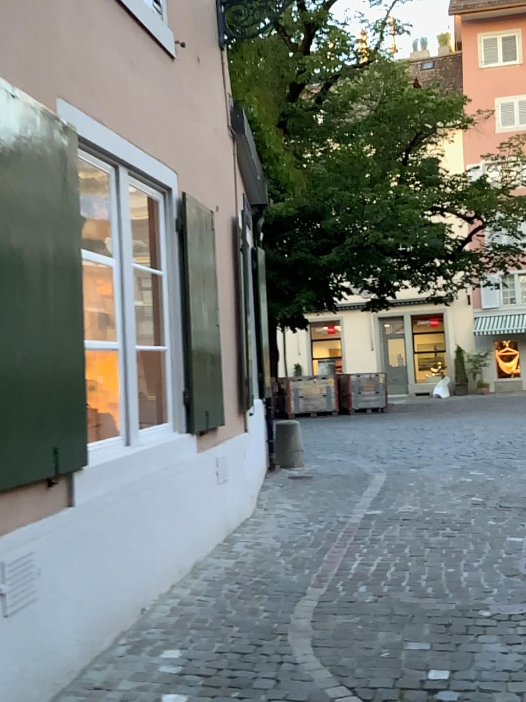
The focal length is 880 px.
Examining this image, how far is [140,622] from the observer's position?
4.24m

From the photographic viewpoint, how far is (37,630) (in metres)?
3.32

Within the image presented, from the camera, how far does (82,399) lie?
3.94 m

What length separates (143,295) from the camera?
488 centimetres

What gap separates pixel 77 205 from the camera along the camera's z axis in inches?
154

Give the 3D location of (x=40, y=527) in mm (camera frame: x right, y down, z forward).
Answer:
(-839, 665, 3406)

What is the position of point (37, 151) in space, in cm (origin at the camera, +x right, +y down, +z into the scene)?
(-89, -78, 345)

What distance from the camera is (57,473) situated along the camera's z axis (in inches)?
140

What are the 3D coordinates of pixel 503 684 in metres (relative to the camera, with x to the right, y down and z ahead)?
(0.90, 1.25, 3.34)

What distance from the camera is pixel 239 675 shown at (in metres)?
3.57

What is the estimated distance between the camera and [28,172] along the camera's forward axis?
3.36 metres

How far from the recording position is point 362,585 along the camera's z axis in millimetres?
4739
